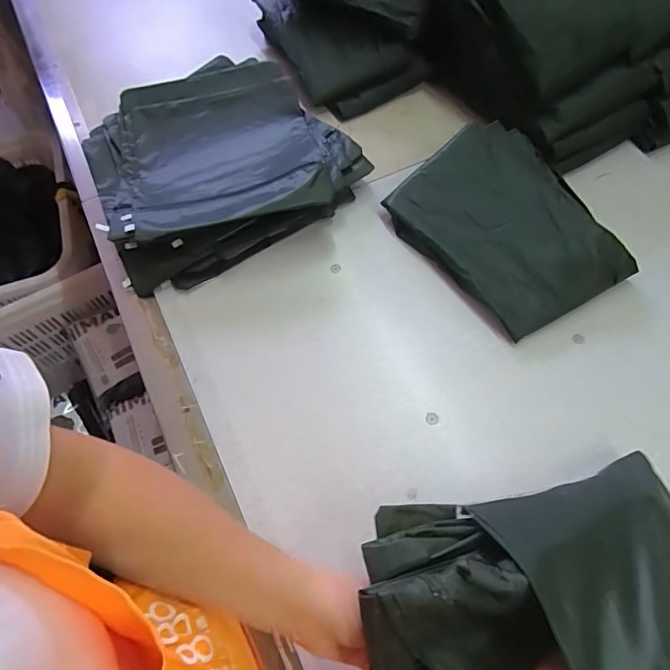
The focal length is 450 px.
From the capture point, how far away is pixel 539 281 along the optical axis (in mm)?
582

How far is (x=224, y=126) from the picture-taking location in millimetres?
723

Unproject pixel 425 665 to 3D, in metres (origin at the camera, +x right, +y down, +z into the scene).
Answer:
(0.064, 0.234, 0.322)

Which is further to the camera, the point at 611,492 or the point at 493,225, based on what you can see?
the point at 493,225

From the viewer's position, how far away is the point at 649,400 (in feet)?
1.770

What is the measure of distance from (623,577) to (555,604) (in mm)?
60

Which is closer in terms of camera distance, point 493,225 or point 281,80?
point 493,225

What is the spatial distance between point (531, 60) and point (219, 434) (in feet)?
2.213

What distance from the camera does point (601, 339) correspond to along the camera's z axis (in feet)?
1.899

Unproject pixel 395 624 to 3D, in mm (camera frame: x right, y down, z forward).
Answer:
(41, 198, 311)

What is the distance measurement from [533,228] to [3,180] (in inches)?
57.43

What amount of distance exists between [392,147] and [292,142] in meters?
0.162

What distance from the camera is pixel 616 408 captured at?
0.533m

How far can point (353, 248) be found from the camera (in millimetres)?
643

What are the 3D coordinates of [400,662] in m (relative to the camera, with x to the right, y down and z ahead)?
(0.047, 0.235, 0.324)

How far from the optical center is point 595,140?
693 millimetres

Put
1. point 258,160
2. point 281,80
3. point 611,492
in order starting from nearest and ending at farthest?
point 611,492 → point 258,160 → point 281,80

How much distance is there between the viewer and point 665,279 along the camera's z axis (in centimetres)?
62.6

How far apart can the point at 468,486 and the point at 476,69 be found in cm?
67.1

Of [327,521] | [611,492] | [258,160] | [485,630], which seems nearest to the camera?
[485,630]

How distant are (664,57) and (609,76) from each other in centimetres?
9.6

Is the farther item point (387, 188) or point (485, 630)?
point (387, 188)

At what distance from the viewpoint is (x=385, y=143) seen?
0.727 metres
